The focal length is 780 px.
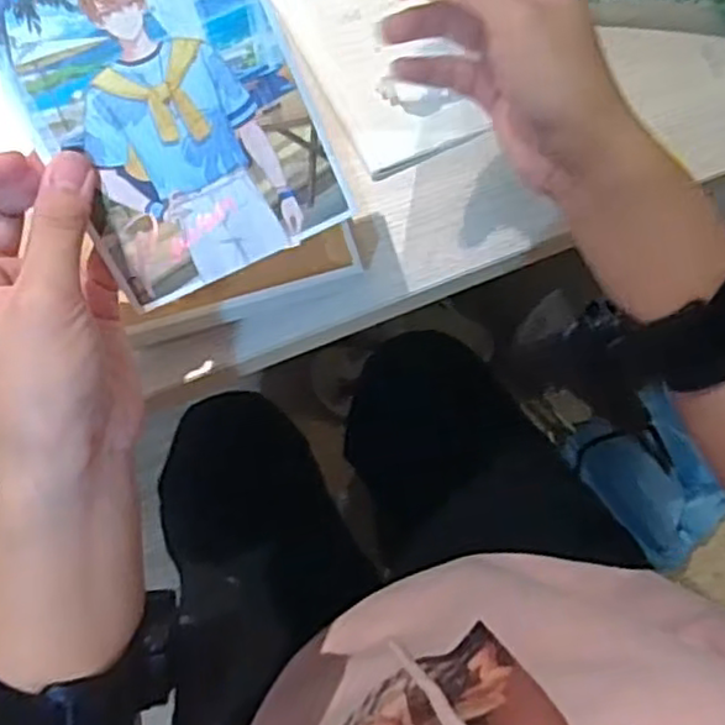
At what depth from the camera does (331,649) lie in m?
0.520

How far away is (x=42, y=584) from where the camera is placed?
0.297m

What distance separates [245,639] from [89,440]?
346 mm

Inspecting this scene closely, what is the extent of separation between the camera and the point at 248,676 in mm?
584

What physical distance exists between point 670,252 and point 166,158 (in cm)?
20.2

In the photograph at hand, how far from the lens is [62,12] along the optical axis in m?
0.265

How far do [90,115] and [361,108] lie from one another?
221mm

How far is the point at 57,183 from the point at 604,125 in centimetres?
20.7

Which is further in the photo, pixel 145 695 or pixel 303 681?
pixel 303 681

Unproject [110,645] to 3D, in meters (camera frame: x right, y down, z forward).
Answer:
(-0.095, 0.105, 0.319)

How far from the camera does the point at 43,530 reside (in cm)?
28.8

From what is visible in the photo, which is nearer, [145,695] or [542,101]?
[542,101]

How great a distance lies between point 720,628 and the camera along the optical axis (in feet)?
1.265

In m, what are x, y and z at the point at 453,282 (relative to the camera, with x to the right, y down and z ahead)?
(0.052, -0.047, 0.443)

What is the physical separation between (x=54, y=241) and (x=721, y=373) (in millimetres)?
264

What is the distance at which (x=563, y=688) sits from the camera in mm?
285

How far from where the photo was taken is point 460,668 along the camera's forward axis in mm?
369

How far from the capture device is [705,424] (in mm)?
343

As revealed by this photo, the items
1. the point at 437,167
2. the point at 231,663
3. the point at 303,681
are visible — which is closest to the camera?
the point at 437,167

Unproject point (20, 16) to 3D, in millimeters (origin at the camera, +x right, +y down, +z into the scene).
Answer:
(-120, -121, 262)

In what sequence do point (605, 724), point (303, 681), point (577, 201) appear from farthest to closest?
point (303, 681) > point (577, 201) > point (605, 724)

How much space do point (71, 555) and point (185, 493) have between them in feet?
1.530

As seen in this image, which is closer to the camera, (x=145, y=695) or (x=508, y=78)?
(x=508, y=78)
